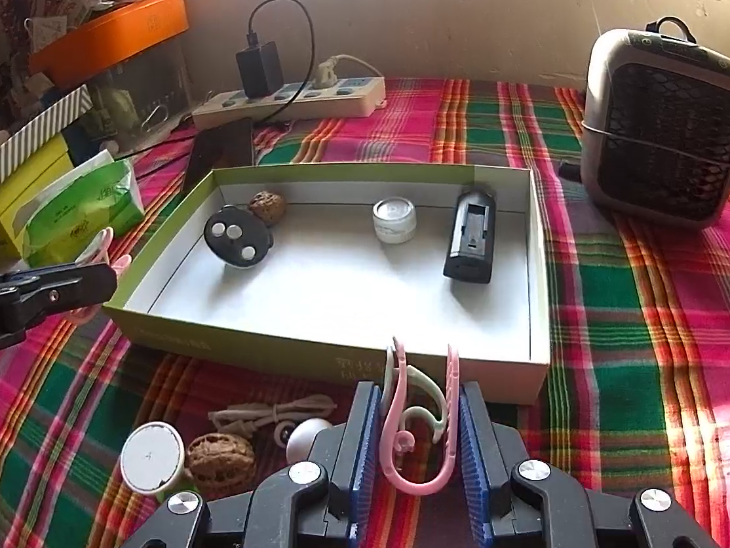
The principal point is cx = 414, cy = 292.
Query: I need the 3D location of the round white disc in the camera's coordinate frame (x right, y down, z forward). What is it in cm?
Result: (-10.8, 6.8, 13.1)
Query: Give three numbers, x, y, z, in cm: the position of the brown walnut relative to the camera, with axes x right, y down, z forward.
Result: (-9.9, -5.9, 25.8)
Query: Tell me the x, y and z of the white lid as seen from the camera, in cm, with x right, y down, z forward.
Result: (-1.1, -4.4, 24.3)
